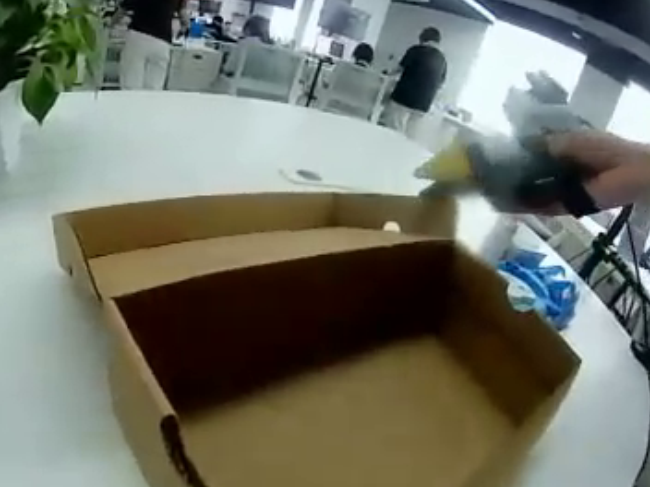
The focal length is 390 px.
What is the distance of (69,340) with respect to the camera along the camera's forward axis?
212mm

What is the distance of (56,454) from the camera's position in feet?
0.477

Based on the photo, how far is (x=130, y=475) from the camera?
0.154 m

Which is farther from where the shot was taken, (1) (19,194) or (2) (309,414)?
(1) (19,194)

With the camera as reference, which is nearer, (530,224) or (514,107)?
(514,107)

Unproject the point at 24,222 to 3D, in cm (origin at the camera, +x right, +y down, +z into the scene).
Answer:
(-28.8, -4.1, 30.3)

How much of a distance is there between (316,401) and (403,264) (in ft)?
0.391

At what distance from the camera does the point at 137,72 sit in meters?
2.233

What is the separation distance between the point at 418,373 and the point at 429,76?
3.507 m

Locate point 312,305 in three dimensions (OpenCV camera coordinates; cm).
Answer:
(-0.7, 3.8, 23.7)

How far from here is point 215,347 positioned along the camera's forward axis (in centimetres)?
19.8

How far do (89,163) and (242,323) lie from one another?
39.1cm

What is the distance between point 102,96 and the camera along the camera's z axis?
77.5 centimetres

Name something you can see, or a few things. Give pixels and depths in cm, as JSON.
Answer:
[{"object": "box", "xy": [359, 406], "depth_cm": 22.8}]

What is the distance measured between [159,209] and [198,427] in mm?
185

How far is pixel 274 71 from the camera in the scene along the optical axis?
258.7cm

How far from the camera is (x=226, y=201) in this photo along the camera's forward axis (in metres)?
0.337

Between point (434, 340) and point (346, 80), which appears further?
point (346, 80)
